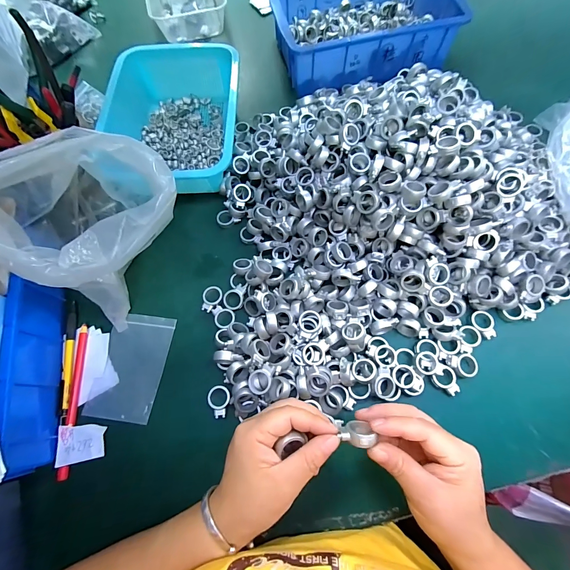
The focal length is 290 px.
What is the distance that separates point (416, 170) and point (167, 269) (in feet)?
1.139

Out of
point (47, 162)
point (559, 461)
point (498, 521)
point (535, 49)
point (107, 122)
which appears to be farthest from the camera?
point (498, 521)

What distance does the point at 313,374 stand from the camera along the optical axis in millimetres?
316

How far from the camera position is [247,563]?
19.2cm

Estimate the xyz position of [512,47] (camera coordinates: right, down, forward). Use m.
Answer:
(0.440, -0.459, 0.565)

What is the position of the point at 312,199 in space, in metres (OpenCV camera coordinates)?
(0.036, -0.109, 0.375)

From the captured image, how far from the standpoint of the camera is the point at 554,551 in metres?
0.784

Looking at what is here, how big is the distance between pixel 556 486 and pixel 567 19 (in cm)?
90.5

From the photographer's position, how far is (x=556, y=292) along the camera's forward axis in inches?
14.15

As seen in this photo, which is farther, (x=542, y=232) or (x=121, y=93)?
(x=121, y=93)

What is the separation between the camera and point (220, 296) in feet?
1.254

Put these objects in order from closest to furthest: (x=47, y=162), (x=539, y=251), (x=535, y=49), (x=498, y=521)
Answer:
(x=47, y=162)
(x=539, y=251)
(x=535, y=49)
(x=498, y=521)

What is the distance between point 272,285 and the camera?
14.83 inches

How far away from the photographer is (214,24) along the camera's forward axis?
58.9 centimetres

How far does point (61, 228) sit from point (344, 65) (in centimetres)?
49.5

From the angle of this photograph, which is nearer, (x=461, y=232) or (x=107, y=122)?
(x=461, y=232)

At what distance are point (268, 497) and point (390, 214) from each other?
0.300 m

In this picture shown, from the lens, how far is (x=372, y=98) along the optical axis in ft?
1.291

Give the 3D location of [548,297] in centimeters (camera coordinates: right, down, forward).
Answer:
(32.8, 1.6, 36.3)

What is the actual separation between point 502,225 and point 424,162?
11.8 cm

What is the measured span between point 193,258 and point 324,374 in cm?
23.9

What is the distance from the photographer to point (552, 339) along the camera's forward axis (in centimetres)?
35.2

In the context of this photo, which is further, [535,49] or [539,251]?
[535,49]
